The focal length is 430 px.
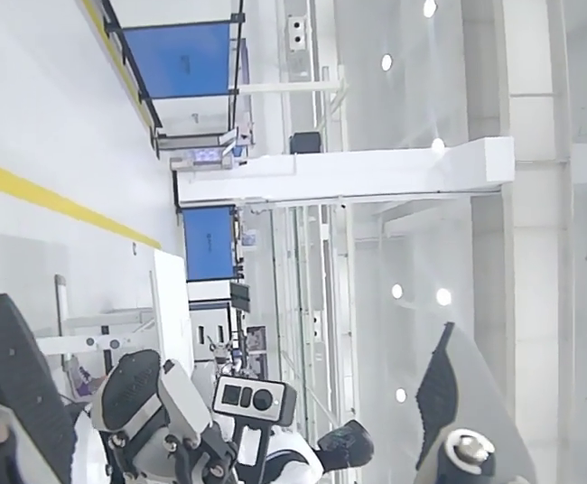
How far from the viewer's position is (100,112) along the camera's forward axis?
10.653 ft

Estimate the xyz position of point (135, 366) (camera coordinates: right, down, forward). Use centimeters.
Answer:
(-10.0, 7.9, 25.9)

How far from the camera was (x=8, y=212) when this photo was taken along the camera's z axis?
174.2 cm

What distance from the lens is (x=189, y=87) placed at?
15.172 feet

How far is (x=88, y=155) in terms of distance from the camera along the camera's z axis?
2923 mm

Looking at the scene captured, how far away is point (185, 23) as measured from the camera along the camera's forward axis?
11.795 ft

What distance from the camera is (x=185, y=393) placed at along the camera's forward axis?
245 millimetres

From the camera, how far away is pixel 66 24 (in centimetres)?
257.0

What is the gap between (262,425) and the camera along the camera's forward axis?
0.343m

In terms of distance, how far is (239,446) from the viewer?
348 millimetres
